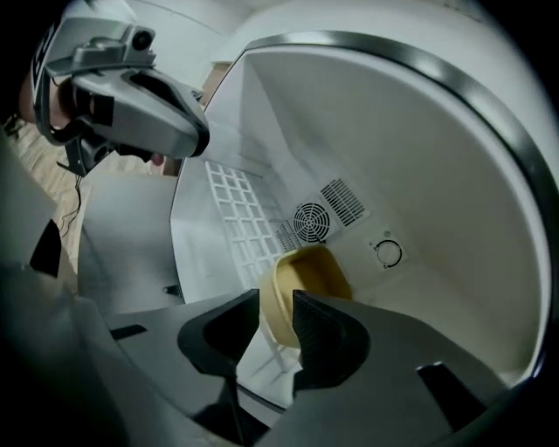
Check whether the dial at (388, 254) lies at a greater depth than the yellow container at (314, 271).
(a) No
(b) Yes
a
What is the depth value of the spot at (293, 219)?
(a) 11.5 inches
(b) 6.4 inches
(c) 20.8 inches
a
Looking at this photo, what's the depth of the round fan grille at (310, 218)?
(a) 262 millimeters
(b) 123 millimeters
a
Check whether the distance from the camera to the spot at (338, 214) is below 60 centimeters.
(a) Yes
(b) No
a
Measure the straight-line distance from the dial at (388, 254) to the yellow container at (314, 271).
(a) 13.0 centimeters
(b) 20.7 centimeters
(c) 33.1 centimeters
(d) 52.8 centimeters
a
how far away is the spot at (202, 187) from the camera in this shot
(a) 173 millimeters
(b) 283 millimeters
b
